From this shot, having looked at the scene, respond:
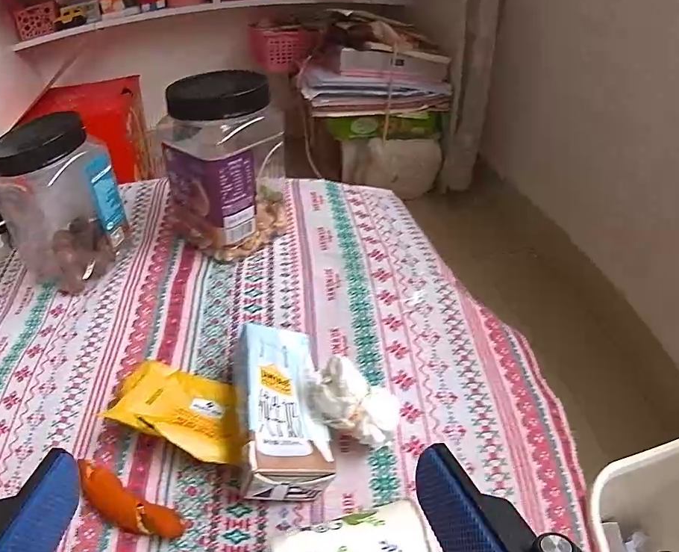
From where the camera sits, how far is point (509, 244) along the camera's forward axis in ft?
3.136

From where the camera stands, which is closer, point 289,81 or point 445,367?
point 445,367

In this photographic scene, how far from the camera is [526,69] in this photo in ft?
2.848

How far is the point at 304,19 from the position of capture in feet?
3.409

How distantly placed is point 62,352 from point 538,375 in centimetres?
40.3

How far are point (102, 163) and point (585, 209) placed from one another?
31.96 inches

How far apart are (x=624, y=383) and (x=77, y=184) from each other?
2.739 feet

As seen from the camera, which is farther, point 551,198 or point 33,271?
point 551,198

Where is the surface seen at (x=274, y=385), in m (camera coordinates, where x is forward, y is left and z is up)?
(0.282, 0.040, -0.068)

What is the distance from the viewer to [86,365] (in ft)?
1.055

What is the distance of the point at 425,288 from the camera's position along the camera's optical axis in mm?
408

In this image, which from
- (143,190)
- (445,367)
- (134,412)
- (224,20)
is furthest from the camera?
(224,20)

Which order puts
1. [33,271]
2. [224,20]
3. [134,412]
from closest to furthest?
[134,412] → [33,271] → [224,20]

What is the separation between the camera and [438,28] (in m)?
0.931

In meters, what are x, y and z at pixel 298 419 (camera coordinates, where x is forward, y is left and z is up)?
(0.272, 0.024, -0.088)

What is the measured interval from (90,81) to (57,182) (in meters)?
0.899

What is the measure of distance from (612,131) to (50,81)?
4.019ft

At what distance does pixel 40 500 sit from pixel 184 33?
1.227m

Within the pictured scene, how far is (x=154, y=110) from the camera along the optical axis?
1136 mm

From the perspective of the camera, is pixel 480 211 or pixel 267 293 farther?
pixel 480 211

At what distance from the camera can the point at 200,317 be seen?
373 mm

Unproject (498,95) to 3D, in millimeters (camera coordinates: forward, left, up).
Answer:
(979, -387, 422)

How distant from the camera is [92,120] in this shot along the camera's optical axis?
779 mm
